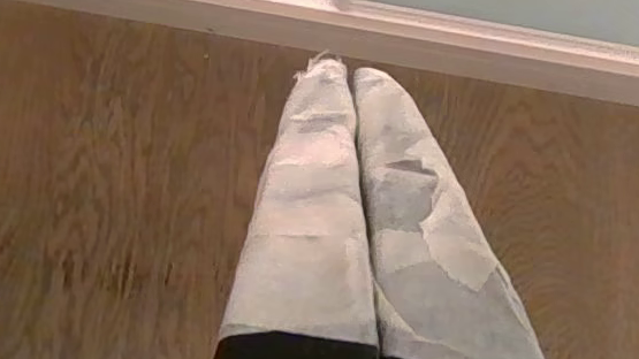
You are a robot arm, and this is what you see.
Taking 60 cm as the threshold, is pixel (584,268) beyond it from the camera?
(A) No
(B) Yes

B

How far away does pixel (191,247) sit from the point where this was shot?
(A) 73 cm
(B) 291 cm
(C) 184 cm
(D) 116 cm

A

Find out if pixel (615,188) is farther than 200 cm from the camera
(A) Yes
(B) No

B

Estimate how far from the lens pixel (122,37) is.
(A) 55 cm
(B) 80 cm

B

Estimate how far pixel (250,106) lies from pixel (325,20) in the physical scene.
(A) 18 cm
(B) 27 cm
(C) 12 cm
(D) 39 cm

C

